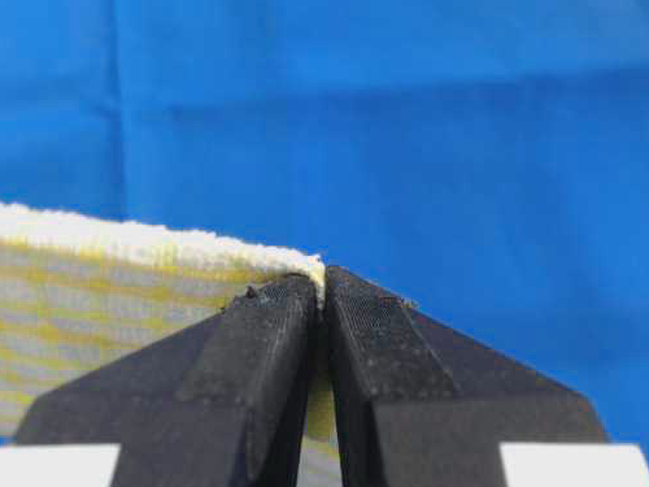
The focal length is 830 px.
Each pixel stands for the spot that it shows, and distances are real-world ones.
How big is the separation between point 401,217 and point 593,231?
85mm

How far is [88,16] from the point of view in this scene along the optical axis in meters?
0.396

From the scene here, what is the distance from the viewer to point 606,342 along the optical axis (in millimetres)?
337

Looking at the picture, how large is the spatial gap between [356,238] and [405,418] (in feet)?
0.858

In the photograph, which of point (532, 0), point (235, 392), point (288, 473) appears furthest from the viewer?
point (532, 0)

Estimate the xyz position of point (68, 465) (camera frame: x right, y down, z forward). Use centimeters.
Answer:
(-2.4, 2.1, 7.8)

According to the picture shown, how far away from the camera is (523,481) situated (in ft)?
0.251

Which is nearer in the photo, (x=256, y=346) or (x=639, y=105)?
(x=256, y=346)

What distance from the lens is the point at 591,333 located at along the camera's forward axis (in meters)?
0.339

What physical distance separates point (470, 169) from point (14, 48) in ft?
0.713

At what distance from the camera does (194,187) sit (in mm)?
355

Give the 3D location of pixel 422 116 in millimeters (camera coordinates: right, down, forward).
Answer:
(45, -59, 385)

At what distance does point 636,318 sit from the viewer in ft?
1.128

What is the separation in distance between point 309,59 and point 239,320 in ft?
0.958

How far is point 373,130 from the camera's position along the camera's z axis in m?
0.379

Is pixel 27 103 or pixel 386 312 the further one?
pixel 27 103

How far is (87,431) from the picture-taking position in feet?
0.286

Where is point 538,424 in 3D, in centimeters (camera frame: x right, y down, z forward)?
(2.2, 1.9, 8.7)

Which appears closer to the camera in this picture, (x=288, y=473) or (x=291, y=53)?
(x=288, y=473)

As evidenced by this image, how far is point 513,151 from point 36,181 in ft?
0.693

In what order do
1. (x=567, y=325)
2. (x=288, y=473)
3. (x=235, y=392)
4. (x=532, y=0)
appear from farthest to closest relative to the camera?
(x=532, y=0)
(x=567, y=325)
(x=288, y=473)
(x=235, y=392)

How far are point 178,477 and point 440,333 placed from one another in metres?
0.052

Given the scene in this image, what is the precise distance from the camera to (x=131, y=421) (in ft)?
0.293
